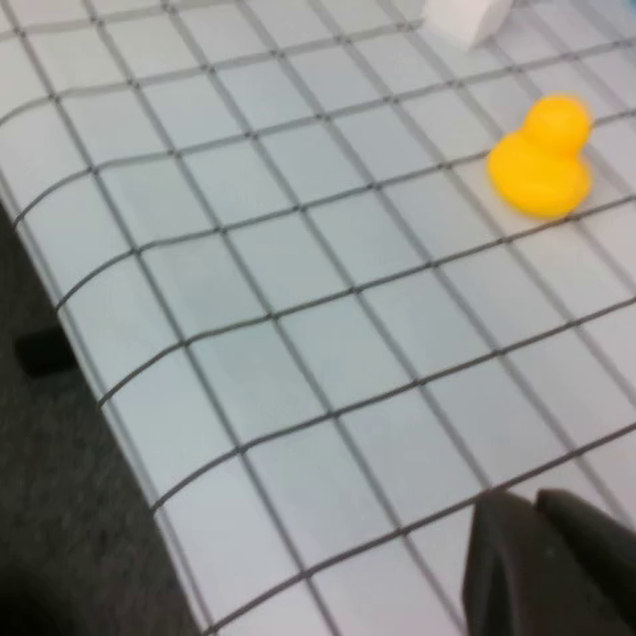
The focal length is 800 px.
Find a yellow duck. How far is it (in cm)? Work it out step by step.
Pixel: (538, 171)
Edge pixels: (519, 128), (588, 193)
Apparent size = √((588 − 519)² + (193 − 128)²) = 95 px
True size ≈ 4.1 cm
Distance from the camera = focal length × true size / apparent size = 800 × 4.1 / 95 = 34.5 cm
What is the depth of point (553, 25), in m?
0.456
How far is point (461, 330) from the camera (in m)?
0.331
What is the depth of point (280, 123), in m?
0.383
